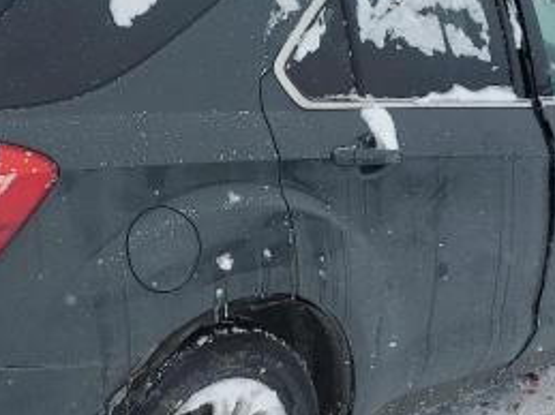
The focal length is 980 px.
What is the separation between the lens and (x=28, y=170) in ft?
6.31

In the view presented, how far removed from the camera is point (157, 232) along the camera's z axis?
210 cm

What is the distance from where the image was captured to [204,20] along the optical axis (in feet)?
7.44

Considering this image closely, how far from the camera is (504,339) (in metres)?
3.11

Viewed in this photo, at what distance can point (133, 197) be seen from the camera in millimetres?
2061

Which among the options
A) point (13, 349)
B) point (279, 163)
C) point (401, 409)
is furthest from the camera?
point (401, 409)

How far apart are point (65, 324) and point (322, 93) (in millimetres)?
905

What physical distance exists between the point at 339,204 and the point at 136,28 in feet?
2.26

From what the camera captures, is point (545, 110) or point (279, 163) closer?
point (279, 163)

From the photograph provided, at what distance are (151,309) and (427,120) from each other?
102cm

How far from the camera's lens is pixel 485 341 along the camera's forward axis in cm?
304

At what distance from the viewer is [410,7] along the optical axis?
9.07ft

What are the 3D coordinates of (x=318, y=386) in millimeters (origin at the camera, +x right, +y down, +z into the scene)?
(108, 485, 2691)

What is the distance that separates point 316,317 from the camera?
8.26ft

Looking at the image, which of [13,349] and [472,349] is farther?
[472,349]

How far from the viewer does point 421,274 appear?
273cm

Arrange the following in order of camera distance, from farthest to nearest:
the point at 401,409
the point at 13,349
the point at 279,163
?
the point at 401,409 → the point at 279,163 → the point at 13,349

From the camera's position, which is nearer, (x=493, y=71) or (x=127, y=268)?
(x=127, y=268)

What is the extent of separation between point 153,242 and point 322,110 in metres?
0.62

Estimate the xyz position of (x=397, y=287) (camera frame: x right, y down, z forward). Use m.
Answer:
(0.32, 0.21, 2.67)

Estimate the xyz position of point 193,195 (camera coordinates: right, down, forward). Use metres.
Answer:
(-0.19, -0.03, 2.16)

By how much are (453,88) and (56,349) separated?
1437mm

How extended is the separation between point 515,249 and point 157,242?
4.40 ft
